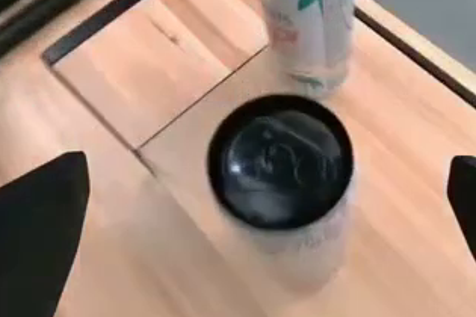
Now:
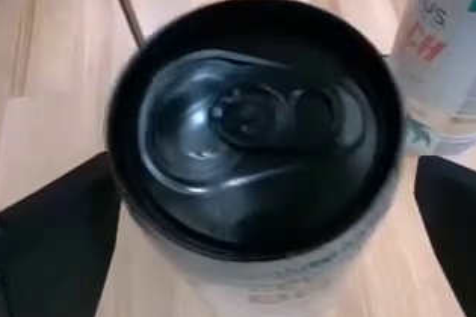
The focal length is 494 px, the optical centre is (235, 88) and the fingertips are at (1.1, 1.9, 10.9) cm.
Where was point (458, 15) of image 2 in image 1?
[295, 15]
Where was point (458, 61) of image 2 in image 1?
[310, 37]
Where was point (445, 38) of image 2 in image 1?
[295, 28]
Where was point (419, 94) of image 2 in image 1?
[300, 62]
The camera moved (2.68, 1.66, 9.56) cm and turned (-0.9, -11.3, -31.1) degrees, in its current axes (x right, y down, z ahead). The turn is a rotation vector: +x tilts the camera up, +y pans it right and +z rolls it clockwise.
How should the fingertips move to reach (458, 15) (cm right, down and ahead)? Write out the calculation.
Match in image 1: (295, 15)
Lens distortion: small
Corrected for the turn = (295, 15) rotated by (0.9, 11.3, 31.1) degrees = (427, 74)
Shift in y = 74 - 15 = 59 px
Pixels from centre = 74 - 88 = -14 px
Depth = (focal length * move down - pixels from centre * move ahead) / shift = (494 * 1.66 - (-14) * 9.56) / 59 = (820.04 - (-133.84)) / 59 = 953.88 / 59 = 16.2 cm
Right of the camera = (x - centre x) * depth / focal length = (458 - 235) * 16.2 / 494 = 7.3 cm
Down from the camera = (y - centre y) * depth / focal length = (15 - 88) * 16.2 / 494 = -2.4 cm
From the fingertips = (right, down, depth) - fingertips = (7.3, -2.4, 16.2) - (1.1, 1.9, 10.9) = (6.2, -4.3, 5.3) cm
Is that point where the fingertips would close? no
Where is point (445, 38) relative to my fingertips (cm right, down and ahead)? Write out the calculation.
Match in image 1: (295, 28)
Lens distortion: small
Corrected for the turn = (295, 28) rotated by (0.9, 11.3, 31.1) degrees = (419, 86)
Shift in y = 86 - 38 = 48 px
Pixels from centre = 86 - 88 = -2 px
Depth = (focal length * move down - pixels from centre * move ahead) / shift = (494 * 1.66 - (-2) * 9.56) / 48 = (820.04 - (-19.12)) / 48 = 839.16 / 48 = 17.5 cm
Right of the camera = (x - centre x) * depth / focal length = (445 - 235) * 17.5 / 494 = 7.4 cm
Down from the camera = (y - centre y) * depth / focal length = (38 - 88) * 17.5 / 494 = -1.8 cm
From the fingertips = (right, down, depth) - fingertips = (7.4, -1.8, 17.5) - (1.1, 1.9, 10.9) = (6.3, -3.7, 6.6) cm
Is that point where the fingertips would close? no
